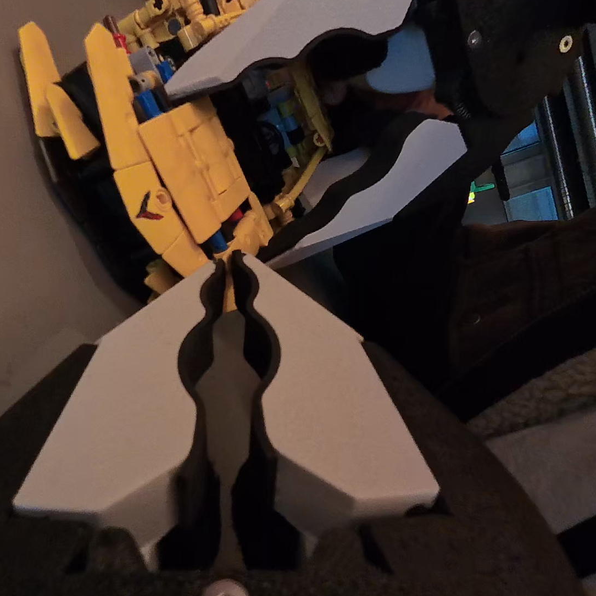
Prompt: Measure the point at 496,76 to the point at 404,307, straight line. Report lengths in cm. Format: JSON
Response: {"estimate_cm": 22.1}

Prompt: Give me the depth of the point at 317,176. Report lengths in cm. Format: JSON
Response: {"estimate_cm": 22.3}

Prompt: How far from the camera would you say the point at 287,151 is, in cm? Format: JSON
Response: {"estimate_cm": 23.4}

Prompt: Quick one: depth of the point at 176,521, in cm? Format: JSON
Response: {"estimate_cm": 7.3}

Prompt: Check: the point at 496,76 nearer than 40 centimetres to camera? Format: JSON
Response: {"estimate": true}

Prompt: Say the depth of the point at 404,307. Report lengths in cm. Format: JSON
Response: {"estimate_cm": 38.2}

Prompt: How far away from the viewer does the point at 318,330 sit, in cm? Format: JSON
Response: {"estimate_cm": 10.1}

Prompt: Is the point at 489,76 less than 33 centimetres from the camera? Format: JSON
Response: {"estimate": true}

